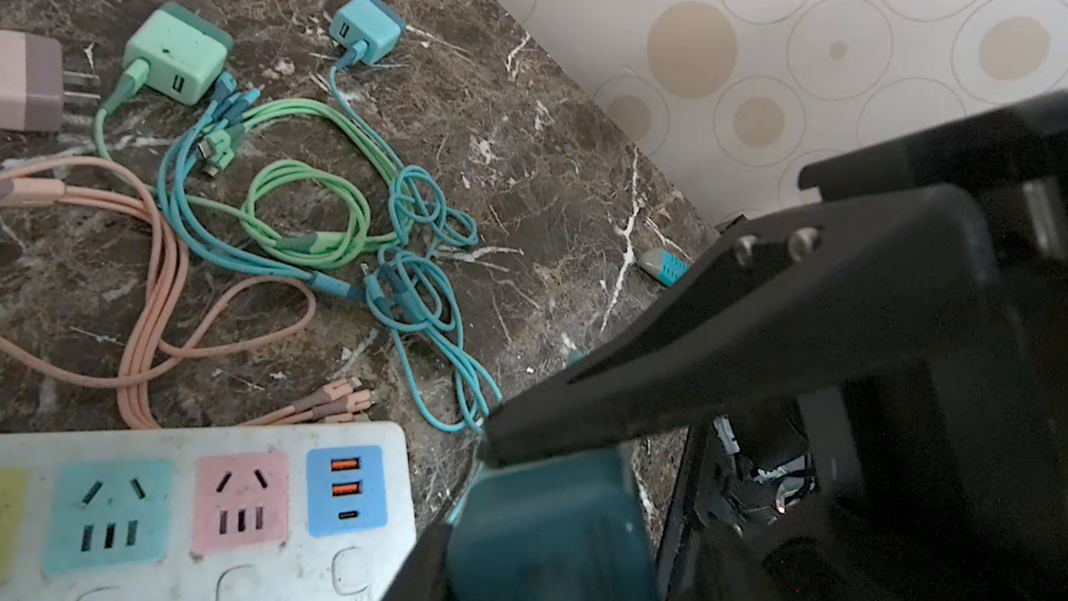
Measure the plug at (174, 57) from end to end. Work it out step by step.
Physical size: about 4.8 cm
Edge pixels: (156, 89), (199, 16)
Size in pixels = sqrt((199 - 156)^2 + (89 - 16)^2) = 85 px
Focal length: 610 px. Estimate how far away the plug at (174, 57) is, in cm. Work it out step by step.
Distance from the camera = focal length * physical size / size in pixels = 610 * 4.8 / 85 = 34.4 cm
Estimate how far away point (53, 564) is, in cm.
19.7
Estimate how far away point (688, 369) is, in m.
0.091
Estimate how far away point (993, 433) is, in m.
0.096
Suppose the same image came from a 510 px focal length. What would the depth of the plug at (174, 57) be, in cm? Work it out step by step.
Distance from the camera = focal length * physical size / size in pixels = 510 * 4.8 / 85 = 28.8 cm
